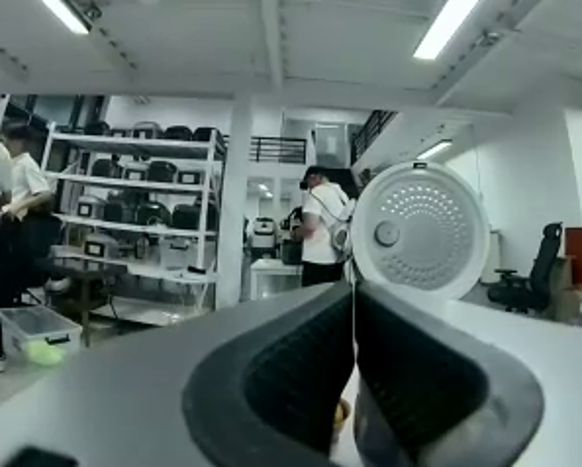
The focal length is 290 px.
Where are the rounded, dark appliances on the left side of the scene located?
On the white shelving unit

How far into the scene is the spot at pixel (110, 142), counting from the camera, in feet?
about 9.5 ft

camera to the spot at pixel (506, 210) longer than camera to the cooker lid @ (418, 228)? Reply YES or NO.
YES

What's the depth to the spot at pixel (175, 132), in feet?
about 9.8 ft

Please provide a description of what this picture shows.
Two dark gripper fingers extend over a pale surface in front of an upright, round, perforated white lid, with people, shelves of appliances and a black office chair in the bright room beyond.

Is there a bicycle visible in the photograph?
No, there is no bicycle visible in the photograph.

